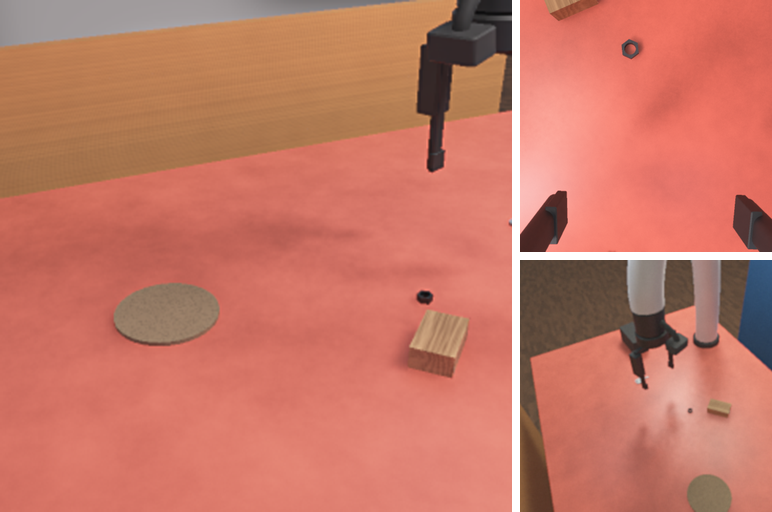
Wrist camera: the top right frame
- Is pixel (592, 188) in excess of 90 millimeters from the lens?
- Yes
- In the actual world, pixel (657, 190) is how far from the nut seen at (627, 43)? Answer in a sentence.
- They're about 125 millimeters apart.
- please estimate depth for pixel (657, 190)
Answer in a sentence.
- The depth is 216 millimeters.
